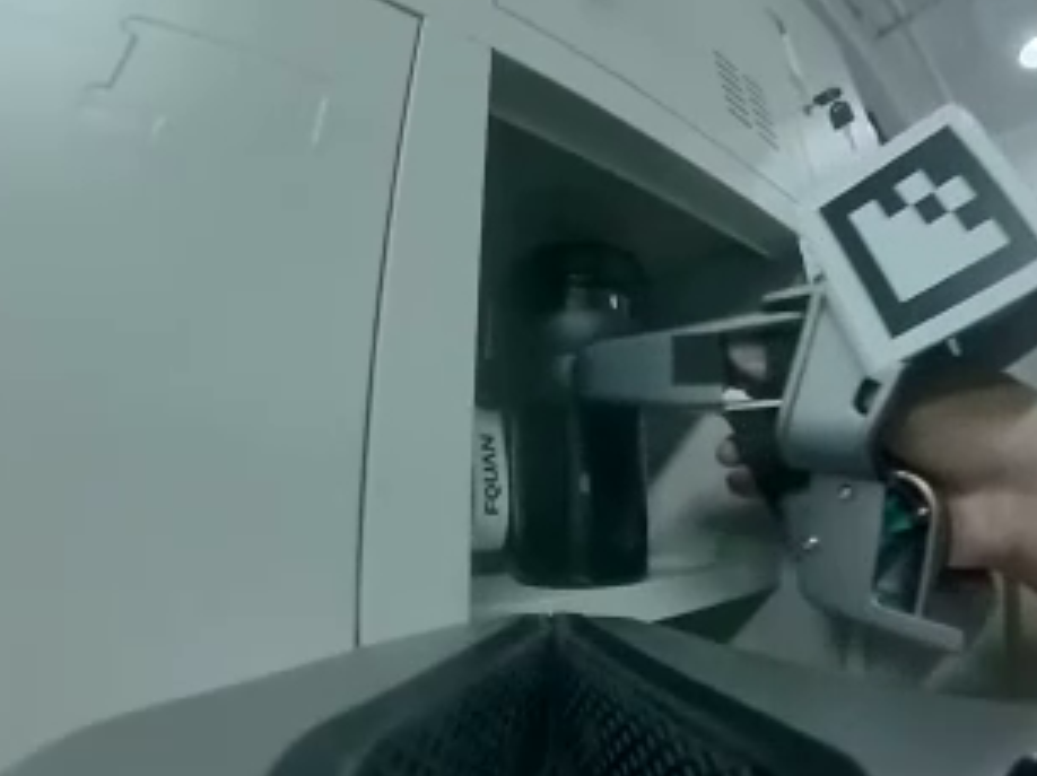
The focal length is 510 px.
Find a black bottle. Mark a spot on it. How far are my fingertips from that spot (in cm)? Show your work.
Where the fingertips would meet: at (592, 602), depth ≈ 11.0 cm
Black bottle: at (577, 533), depth ≈ 26.1 cm
Ahead = object depth − fingertip depth = 26.1 − 11.0 = 15.1 cm
Right of the fingertips ≈ 0.3 cm
Down from the fingertips ≈ 3.4 cm
Straight-line distance = √(ahead² + right² + down²) = √(15.1² + 0.3² + 3.4²) = 15.5 cm
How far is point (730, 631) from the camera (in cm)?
35.5
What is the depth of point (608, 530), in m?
0.263
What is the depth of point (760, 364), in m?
0.173
